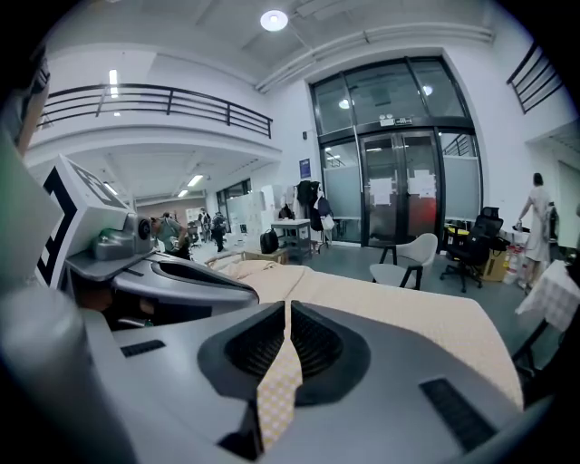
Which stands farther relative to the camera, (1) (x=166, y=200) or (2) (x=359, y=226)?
(1) (x=166, y=200)

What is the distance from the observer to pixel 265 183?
3968 millimetres

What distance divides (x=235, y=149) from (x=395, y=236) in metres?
3.836

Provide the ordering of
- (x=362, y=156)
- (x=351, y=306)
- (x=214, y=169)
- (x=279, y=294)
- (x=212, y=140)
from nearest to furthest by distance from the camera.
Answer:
(x=351, y=306) < (x=279, y=294) < (x=212, y=140) < (x=362, y=156) < (x=214, y=169)

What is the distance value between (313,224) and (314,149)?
1732 mm

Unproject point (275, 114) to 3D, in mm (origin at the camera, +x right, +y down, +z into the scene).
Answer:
(-393, -3403, 3084)

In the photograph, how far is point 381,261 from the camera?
1.227m

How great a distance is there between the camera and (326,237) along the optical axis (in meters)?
3.329

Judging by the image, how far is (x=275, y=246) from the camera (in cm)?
244.3

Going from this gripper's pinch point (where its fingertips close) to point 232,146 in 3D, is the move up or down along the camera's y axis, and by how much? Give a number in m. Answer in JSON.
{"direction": "up", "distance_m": 1.877}

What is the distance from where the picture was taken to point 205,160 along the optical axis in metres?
3.087

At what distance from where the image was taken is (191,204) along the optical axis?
462.0 centimetres

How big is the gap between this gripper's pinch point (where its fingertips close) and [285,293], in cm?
44.8

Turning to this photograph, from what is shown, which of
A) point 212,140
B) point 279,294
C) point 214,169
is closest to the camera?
point 279,294

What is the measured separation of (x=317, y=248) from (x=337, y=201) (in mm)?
1259

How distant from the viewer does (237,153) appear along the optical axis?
8.631ft

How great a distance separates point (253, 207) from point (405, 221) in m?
3.807

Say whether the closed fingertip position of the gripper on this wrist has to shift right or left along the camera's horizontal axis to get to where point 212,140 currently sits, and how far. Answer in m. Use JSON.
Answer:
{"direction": "left", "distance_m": 1.418}

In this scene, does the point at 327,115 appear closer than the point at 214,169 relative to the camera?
Yes

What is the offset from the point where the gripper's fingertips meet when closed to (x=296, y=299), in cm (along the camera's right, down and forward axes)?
(3.6, 18.3, 37.3)

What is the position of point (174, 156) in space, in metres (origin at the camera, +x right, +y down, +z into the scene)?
(-2.643, -1.837, 2.335)

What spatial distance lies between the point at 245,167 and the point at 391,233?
4545 millimetres

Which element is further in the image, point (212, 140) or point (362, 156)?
point (362, 156)

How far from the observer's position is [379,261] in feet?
7.297

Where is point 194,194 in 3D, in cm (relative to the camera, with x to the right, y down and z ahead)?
(-359.9, -158.0, 448.1)

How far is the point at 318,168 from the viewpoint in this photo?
117.69 inches

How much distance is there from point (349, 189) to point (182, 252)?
11.829ft
